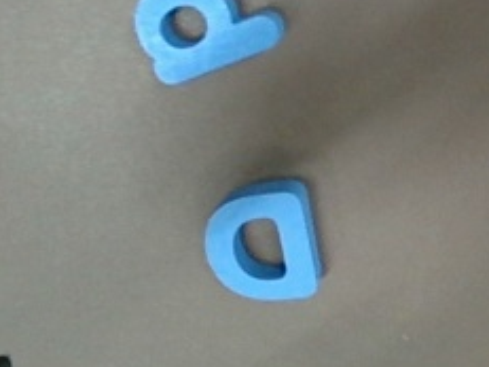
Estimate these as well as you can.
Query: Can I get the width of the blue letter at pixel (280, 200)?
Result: About 2.9 cm, judging by the image.
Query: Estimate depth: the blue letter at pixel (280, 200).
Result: 21.2 cm from the camera.
